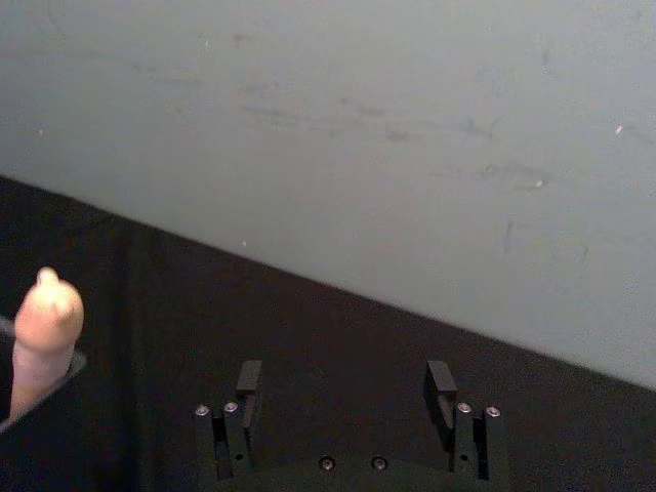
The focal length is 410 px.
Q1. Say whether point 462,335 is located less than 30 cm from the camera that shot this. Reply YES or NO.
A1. NO

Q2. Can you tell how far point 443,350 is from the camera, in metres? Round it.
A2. 0.36 m

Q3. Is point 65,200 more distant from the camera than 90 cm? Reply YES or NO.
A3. NO

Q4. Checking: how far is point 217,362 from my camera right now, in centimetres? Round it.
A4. 31 cm

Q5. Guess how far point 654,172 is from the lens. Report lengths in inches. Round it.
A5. 11 in

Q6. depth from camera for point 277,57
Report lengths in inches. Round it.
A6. 14 in

